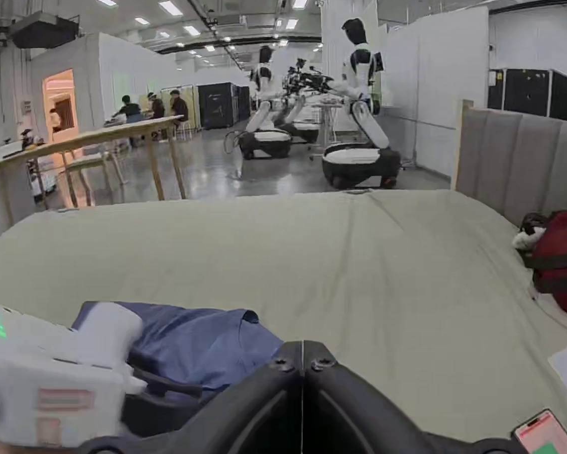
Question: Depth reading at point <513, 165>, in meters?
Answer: Point <513, 165> sits about 0.666 metres away.

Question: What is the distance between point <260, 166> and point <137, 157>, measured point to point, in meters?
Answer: Around 3.019 metres.

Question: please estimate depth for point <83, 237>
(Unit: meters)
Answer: It's 0.811 metres away.

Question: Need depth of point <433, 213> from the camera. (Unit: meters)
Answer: About 0.830 metres from the camera.

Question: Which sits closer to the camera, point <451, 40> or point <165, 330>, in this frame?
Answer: Point <165, 330> is in front.

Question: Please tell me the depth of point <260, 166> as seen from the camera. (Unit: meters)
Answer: Depth: 3.574 metres.

